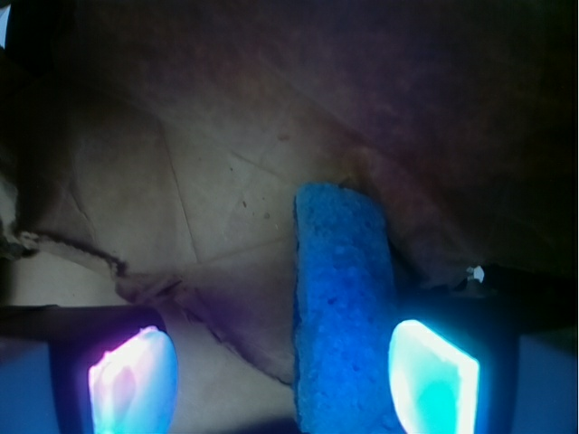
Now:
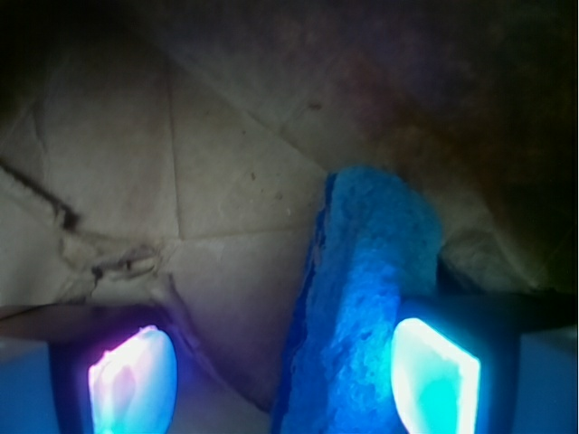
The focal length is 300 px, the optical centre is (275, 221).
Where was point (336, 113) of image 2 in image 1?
[301, 141]
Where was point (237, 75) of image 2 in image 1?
[217, 125]
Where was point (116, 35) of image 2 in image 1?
[114, 111]
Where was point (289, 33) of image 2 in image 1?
[250, 86]
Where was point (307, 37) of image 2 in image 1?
[264, 88]
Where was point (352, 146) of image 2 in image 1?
[319, 165]
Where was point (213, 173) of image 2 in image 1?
[214, 208]
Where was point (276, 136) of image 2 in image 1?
[257, 168]
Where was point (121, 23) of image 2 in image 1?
[116, 100]
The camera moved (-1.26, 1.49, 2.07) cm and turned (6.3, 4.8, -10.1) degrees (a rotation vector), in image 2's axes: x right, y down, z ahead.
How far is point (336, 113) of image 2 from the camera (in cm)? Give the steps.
Same point in image 1: (301, 141)
Lens distortion: small
Without the rotation = (301, 141) rotated by (-6.3, -4.8, 10.1) degrees = (286, 179)
Disparity in y = 179 - 113 = 66 px
Pixels from centre = 179 - 221 = -42 px
Depth = (focal length × move down - pixels from centre × move ahead) / disparity = (300 × 1.49 - (-42) × 2.07) / 66 = (447 - (-86.94)) / 66 = 533.94 / 66 = 8.1 cm
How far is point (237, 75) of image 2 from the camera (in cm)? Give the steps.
Same point in image 1: (217, 125)
Lens distortion: small
Without the rotation = (217, 125) rotated by (-6.3, -4.8, 10.1) degrees = (208, 148)
Disparity in y = 148 - 75 = 73 px
Pixels from centre = 148 - 221 = -73 px
Depth = (focal length × move down - pixels from centre × move ahead) / disparity = (300 × 1.49 - (-73) × 2.07) / 73 = (447 - (-151.11)) / 73 = 598.11 / 73 = 8.2 cm
